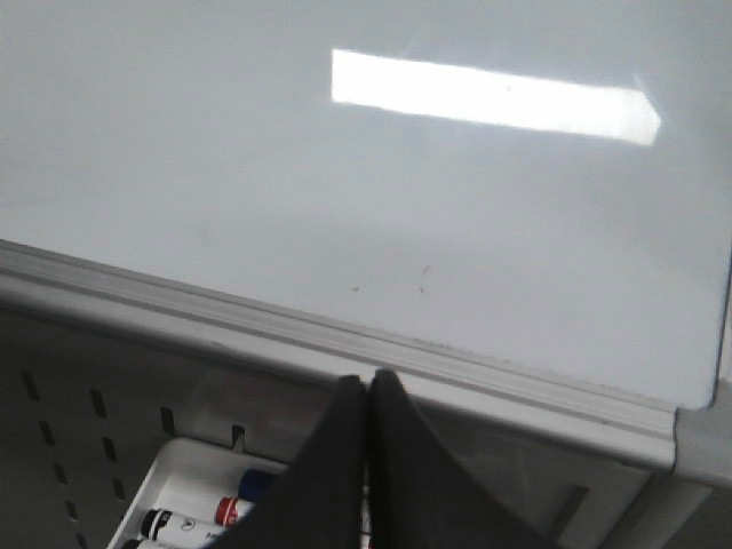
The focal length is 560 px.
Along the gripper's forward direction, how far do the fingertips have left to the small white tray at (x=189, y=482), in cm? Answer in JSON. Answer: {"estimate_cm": 13.9}
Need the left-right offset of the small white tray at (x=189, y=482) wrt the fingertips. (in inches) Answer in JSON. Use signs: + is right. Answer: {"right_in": -3.7}
